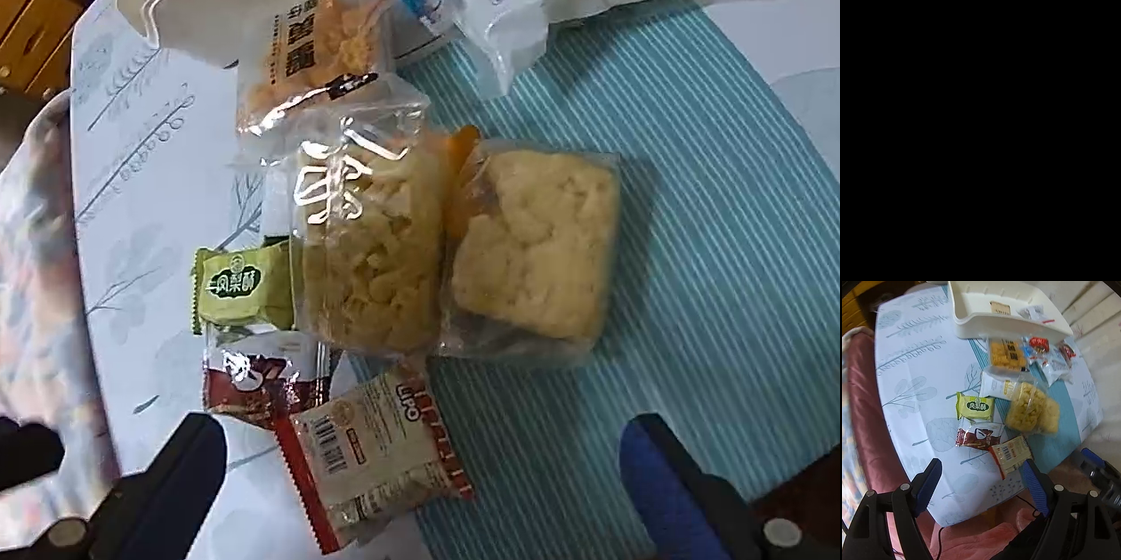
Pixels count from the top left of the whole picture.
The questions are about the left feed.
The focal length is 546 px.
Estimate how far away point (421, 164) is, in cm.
20.4
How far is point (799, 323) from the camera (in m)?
0.17
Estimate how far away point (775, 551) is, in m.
0.06
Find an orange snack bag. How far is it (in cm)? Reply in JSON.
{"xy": [323, 57], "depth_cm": 24.2}
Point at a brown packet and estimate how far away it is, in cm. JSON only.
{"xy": [265, 381], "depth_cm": 25.7}
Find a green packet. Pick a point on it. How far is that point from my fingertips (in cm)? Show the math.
Where the fingertips would meet: pixel (427, 417), depth ≈ 12.9 cm
Green packet: pixel (244, 292), depth ≈ 26.9 cm
Forward = object depth − fingertip depth = 26.9 − 12.9 = 14.0 cm
Right of the fingertips ≈ -9.3 cm
Down from the fingertips ≈ -2.4 cm
Straight-line distance = √(forward² + right² + down²) = √(14.0² + (-9.3)² + (-2.4)²) = 17.0 cm
